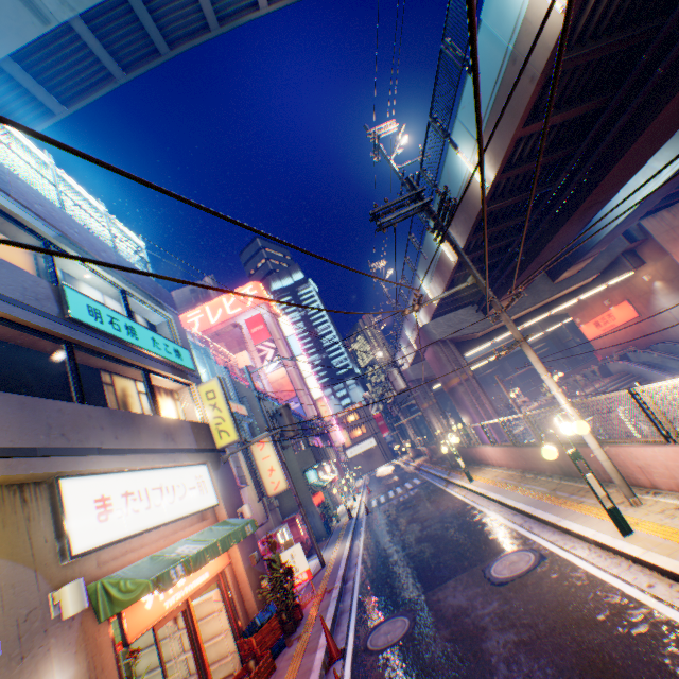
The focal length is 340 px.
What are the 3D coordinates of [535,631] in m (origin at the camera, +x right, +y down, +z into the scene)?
(3.18, 4.76, 5.52)

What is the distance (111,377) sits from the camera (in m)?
9.23

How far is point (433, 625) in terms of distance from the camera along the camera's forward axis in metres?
7.06

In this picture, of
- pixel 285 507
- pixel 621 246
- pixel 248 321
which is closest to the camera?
pixel 285 507

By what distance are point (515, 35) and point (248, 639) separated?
16340 millimetres

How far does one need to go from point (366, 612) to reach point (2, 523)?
27.6ft

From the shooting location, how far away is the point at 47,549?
523cm

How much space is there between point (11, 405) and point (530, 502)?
499 inches

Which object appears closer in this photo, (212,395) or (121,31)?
(212,395)

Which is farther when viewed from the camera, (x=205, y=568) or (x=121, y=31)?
(x=121, y=31)

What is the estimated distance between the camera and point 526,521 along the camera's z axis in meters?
9.65

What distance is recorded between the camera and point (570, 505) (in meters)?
8.75

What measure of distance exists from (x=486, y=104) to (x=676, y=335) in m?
26.7

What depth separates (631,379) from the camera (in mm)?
24625

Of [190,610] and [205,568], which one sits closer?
[190,610]

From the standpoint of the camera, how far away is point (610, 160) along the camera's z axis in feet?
36.0

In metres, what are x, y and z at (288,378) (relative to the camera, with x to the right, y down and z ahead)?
(-6.98, 5.25, 46.06)

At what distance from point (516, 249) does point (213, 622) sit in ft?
62.7

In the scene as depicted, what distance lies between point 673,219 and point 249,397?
3280 centimetres

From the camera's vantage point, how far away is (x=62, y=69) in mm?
15984

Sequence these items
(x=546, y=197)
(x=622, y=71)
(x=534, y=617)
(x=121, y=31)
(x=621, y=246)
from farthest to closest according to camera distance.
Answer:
(x=621, y=246) → (x=121, y=31) → (x=546, y=197) → (x=622, y=71) → (x=534, y=617)

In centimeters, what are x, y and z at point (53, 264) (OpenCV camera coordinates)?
(-694, -182, 824)

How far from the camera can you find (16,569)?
15.5 ft
